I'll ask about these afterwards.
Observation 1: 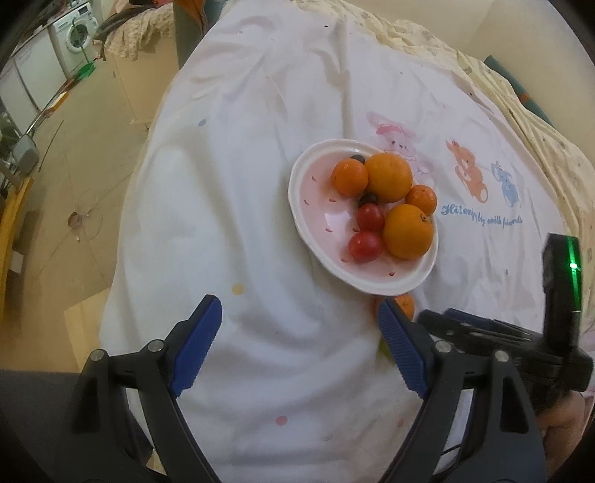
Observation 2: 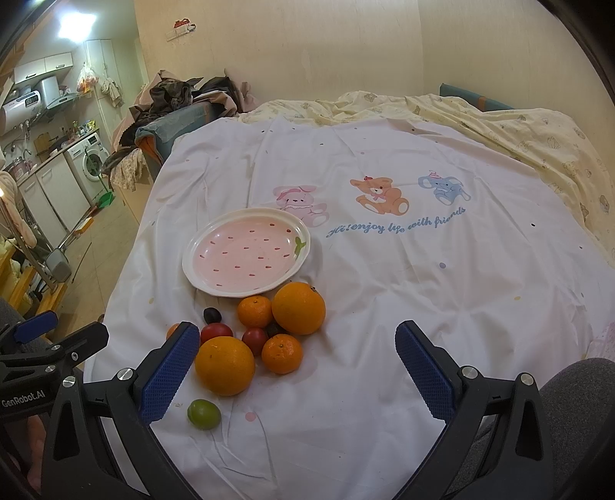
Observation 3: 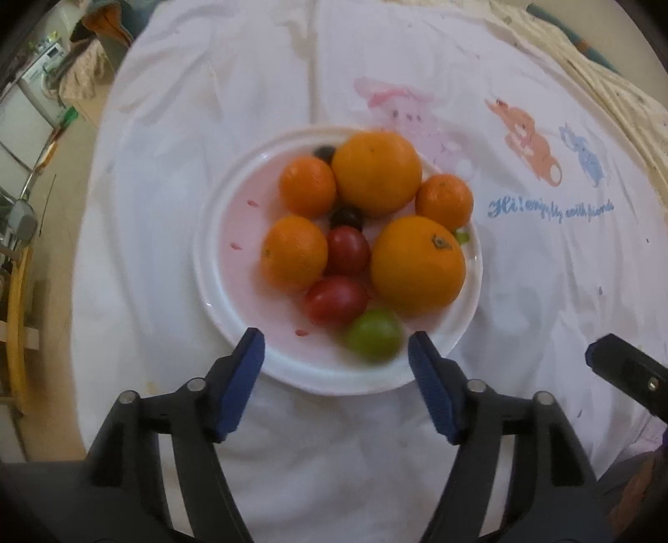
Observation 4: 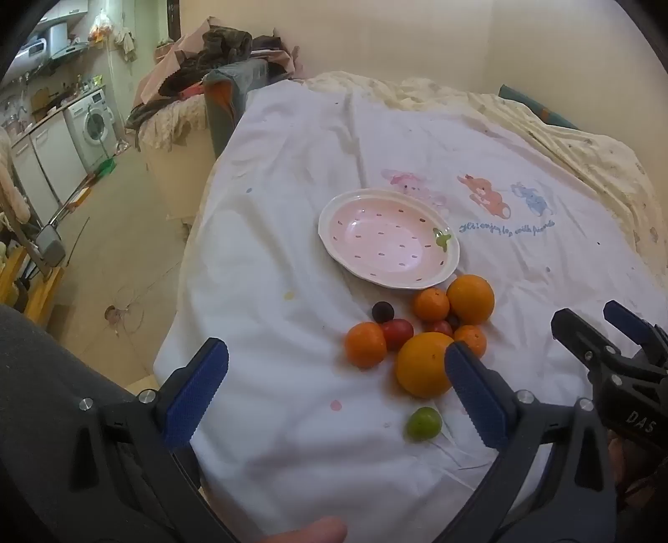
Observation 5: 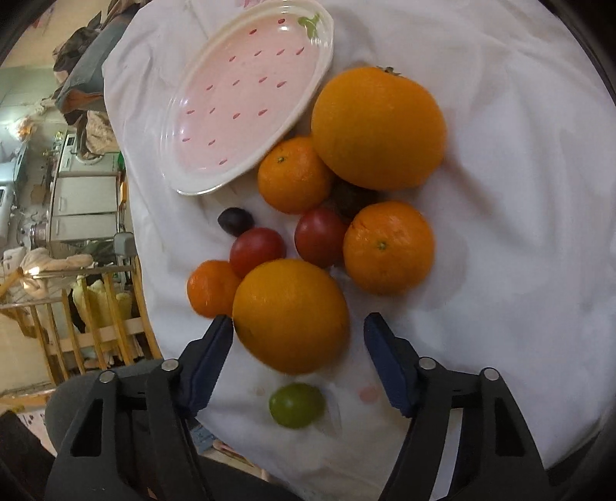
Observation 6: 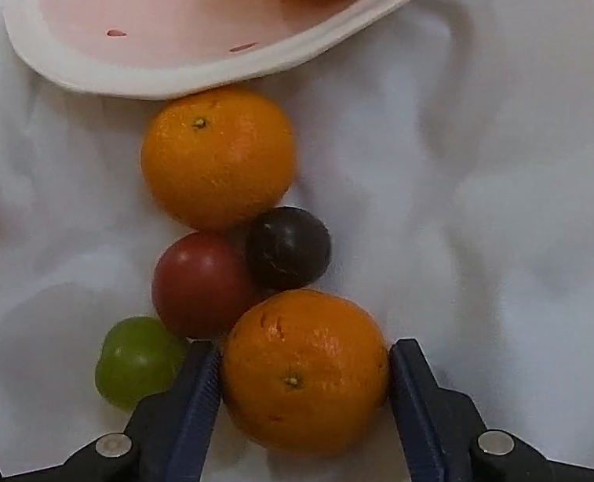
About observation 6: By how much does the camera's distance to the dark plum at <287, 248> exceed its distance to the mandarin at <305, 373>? Just about 2.4 centimeters.
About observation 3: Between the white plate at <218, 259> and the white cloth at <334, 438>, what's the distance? That's roughly 13.5 centimeters.
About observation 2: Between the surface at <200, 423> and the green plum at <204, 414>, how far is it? roughly 1.1 centimeters
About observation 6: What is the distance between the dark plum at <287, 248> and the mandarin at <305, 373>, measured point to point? Just about 3.7 centimeters.
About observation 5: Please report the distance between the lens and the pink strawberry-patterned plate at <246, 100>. Approximately 16.5 centimeters.
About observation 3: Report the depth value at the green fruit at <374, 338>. Roughly 14.0 centimeters.
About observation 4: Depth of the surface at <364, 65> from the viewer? Estimated at 127.2 centimeters.
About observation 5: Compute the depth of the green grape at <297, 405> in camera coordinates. The camera is 11.6 centimeters from the green grape at <297, 405>.
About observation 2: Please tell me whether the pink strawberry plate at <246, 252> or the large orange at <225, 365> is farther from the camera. My answer is the pink strawberry plate.
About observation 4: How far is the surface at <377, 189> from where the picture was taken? Its depth is about 40.3 centimeters.
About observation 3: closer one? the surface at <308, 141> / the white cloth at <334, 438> That's the white cloth at <334, 438>.
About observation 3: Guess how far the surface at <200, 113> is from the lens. That's 19.2 centimeters.
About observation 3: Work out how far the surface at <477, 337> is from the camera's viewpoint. The camera is 16.3 centimeters from the surface at <477, 337>.
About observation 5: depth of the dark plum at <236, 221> 15.2 centimeters from the camera.
